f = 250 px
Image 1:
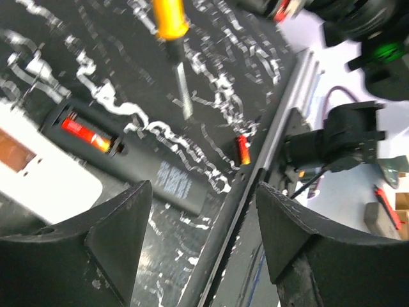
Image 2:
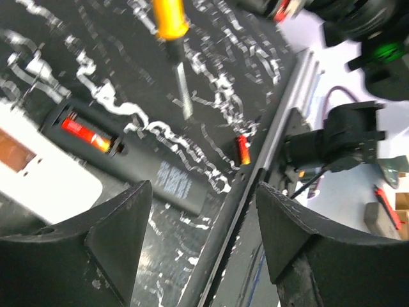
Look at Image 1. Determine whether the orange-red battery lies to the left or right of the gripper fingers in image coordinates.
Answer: left
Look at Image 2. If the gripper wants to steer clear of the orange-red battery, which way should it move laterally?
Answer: right
